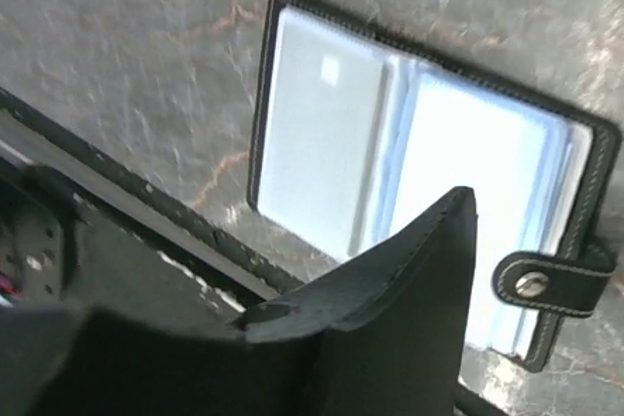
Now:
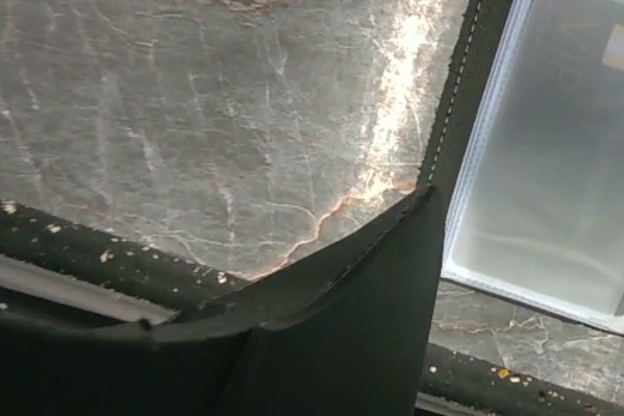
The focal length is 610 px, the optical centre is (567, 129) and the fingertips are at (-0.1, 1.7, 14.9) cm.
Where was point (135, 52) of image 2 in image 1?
[135, 64]
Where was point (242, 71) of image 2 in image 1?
[178, 77]
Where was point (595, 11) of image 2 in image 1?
[313, 46]
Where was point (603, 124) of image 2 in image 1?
[325, 119]
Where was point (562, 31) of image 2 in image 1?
[298, 58]
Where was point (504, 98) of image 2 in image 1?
[275, 99]
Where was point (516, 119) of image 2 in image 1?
[281, 113]
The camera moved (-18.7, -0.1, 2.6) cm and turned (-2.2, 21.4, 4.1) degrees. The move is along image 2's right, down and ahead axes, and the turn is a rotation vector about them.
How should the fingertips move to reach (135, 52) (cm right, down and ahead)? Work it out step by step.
Same point in image 1: (135, 64)
Lens distortion: small
Without the rotation = (135, 64) rotated by (2.2, -21.4, -4.1) degrees = (-374, 60)
Shift in x = -374 - 135 = -509 px
Pixels from centre = -374 - 567 = -941 px
Depth = (focal length * move right - pixels from centre * move ahead) / shift = (610 * (-18.7) - (-941) * 2.6) / (-509) = (-11407 - (-2446.6)) / (-509) = -8960.4 / (-509) = 17.6 cm
Right of the camera = (x - centre x) * depth / focal length = (135 - 567) * 17.6 / 610 = -12.5 cm
Down from the camera = (y - centre y) * depth / focal length = (52 - 129) * 17.6 / 610 = -2.2 cm
Offset = (right, down, depth) - fingertips = (-12.5, -2.2, 17.6) - (-0.1, 1.7, 14.9) = (-12.4, -3.9, 2.7) cm
If I closed now, would that point be between the fingertips? no
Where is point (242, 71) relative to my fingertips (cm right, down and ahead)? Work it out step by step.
Same point in image 1: (178, 77)
Lens distortion: small
Without the rotation = (178, 77) rotated by (2.2, -21.4, -4.1) degrees = (-279, 76)
Shift in x = -279 - 242 = -521 px
Pixels from centre = -279 - 567 = -846 px
Depth = (focal length * move right - pixels from centre * move ahead) / shift = (610 * (-18.7) - (-846) * 2.6) / (-521) = (-11407 - (-2199.6)) / (-521) = -9207.4 / (-521) = 17.7 cm
Right of the camera = (x - centre x) * depth / focal length = (242 - 567) * 17.7 / 610 = -9.4 cm
Down from the camera = (y - centre y) * depth / focal length = (71 - 129) * 17.7 / 610 = -1.7 cm
Offset = (right, down, depth) - fingertips = (-9.4, -1.7, 17.7) - (-0.1, 1.7, 14.9) = (-9.3, -3.4, 2.8) cm
If I closed now, would that point be between the fingertips? no
